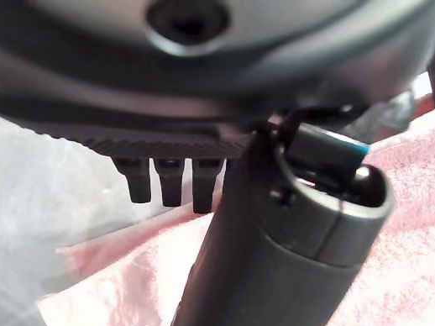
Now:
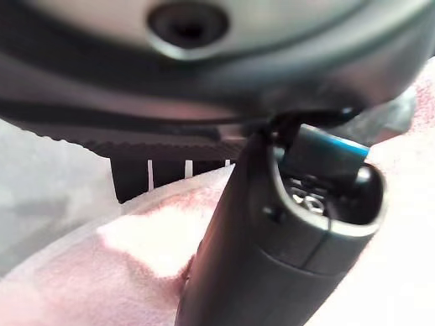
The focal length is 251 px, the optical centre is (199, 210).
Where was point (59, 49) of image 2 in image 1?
on the gripper
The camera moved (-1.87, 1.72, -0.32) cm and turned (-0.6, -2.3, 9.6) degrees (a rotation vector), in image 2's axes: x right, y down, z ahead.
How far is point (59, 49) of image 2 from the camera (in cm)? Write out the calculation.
In image 1: it moves with the camera, so can't triangulate
Estimated depth ≈ 4.0 cm
